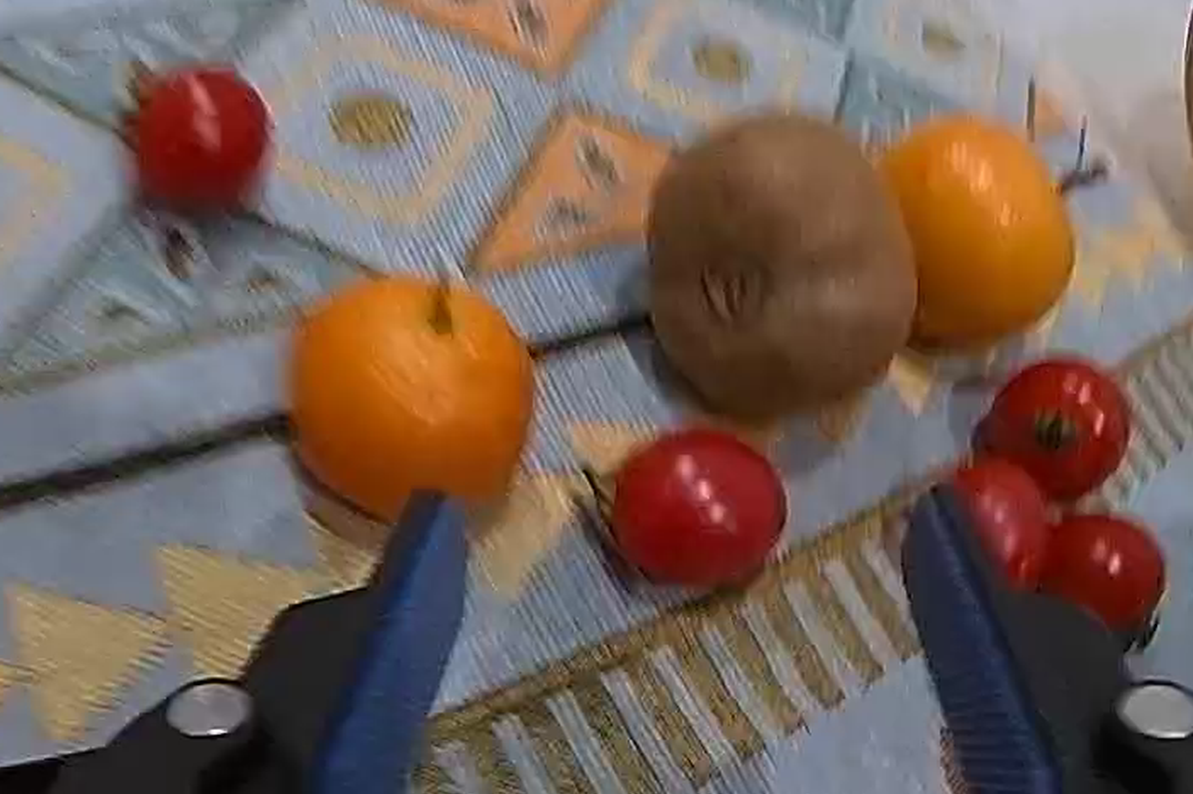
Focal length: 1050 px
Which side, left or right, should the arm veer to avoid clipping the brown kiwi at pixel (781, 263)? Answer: Left.
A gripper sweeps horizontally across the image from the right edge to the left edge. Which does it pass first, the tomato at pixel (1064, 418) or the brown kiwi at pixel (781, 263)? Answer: The tomato.
